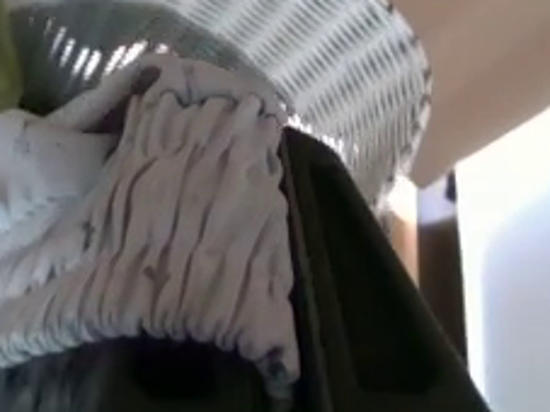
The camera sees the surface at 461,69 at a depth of 1038 mm.
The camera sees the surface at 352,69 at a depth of 713 mm.
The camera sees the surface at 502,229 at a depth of 1108 mm.
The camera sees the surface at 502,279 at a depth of 1082 mm.
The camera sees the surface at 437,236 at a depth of 1199 mm.
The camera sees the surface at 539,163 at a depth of 1087 mm.
